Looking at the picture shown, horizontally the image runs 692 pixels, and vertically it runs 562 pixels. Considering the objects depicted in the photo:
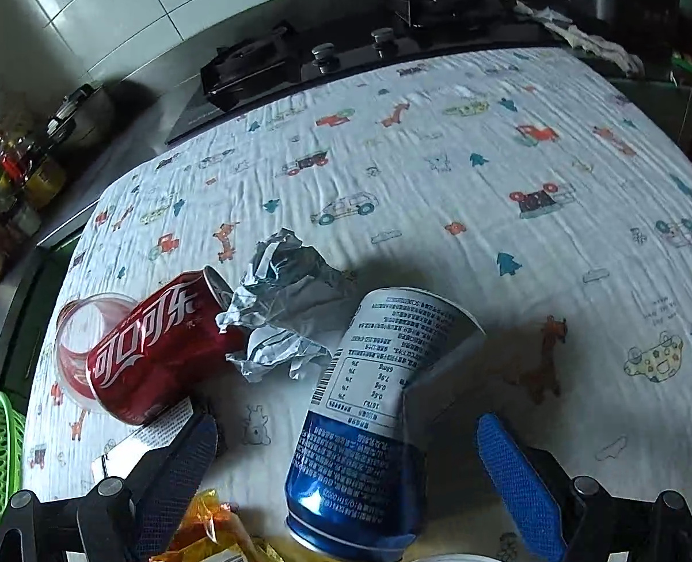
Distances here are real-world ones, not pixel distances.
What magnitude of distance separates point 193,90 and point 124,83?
0.328 meters

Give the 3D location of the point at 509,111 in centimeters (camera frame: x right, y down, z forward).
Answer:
(16.2, -17.3, 29.9)

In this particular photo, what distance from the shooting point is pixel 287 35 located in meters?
0.606

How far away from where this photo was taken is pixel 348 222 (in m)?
0.269

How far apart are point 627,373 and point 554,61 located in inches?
16.62

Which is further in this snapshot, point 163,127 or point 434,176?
point 163,127

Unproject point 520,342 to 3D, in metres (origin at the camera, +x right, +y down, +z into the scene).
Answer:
(0.098, 0.032, 0.180)

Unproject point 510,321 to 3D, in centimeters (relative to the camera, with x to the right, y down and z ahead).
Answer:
(9.5, 2.2, 18.8)

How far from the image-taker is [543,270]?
198 millimetres

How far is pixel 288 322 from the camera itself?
154 mm

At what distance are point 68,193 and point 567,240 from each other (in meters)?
1.008

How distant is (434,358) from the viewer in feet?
0.400

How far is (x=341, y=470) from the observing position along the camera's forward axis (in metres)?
0.108

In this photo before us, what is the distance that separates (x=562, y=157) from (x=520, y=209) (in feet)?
0.268

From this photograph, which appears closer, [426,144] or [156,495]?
[156,495]

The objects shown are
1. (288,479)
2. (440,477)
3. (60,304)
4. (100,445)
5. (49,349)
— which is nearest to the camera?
(288,479)

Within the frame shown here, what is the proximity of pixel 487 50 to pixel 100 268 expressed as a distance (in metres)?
0.598

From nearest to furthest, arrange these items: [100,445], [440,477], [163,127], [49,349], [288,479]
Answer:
1. [288,479]
2. [440,477]
3. [100,445]
4. [49,349]
5. [163,127]

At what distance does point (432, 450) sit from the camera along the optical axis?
0.535 feet

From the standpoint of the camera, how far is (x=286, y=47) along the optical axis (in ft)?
1.888

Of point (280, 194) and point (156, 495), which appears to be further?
point (280, 194)

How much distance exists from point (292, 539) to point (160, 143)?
67.5cm

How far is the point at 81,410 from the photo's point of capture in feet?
0.831
